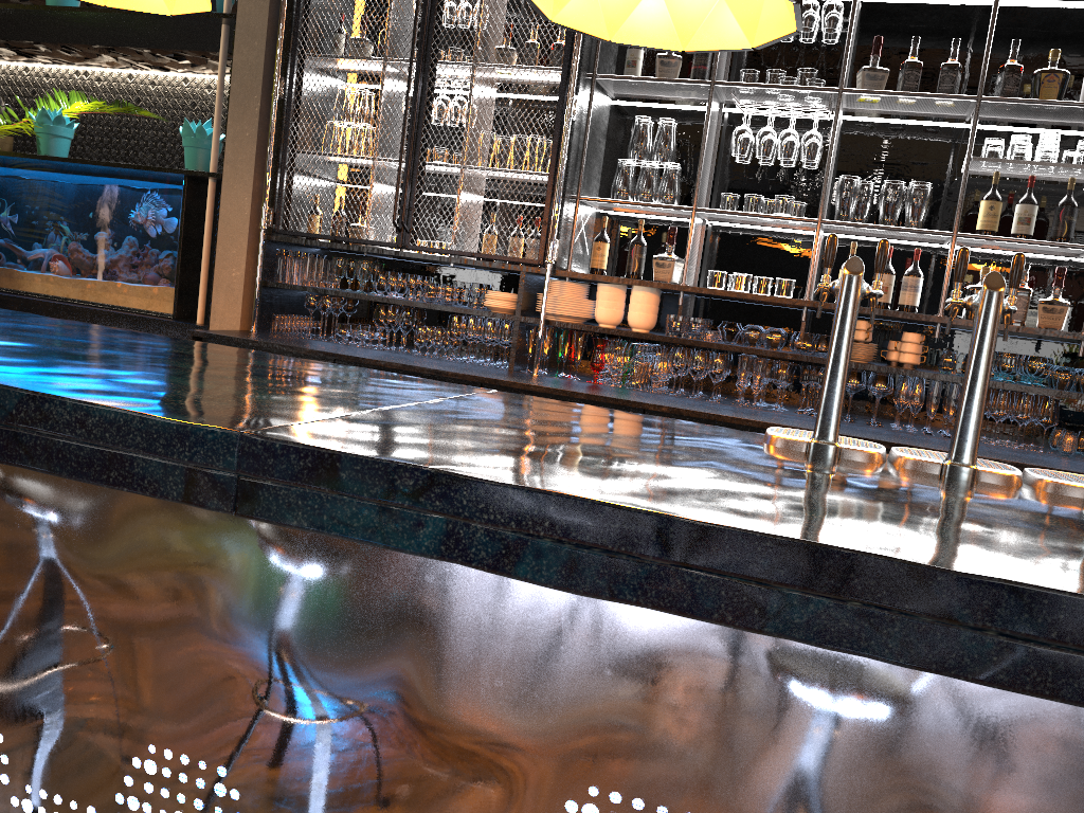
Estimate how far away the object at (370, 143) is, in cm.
508.2
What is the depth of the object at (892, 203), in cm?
421.0
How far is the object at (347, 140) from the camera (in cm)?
502.6
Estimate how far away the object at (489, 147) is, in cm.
474.6
